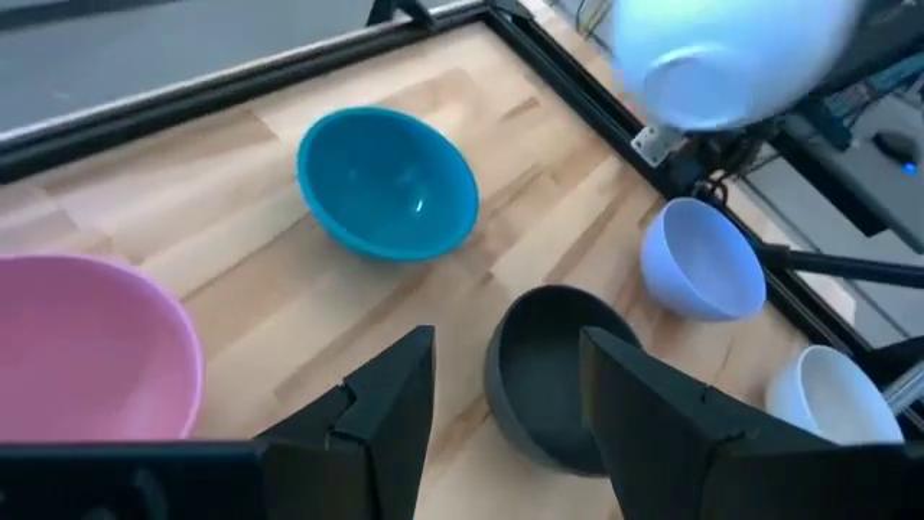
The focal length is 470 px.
[INFO] end effector to the black bowl at (530, 363) axial: 26.1 cm
[INFO] finger-to-pink bowl at (101, 354) gap: 29.5 cm
[INFO] lateral gap from the jaws to the black bowl at (530, 363): 4.6 cm to the right
[INFO] Cam view up-or-down from the gripper axis for the black bowl at (530, 363): Down
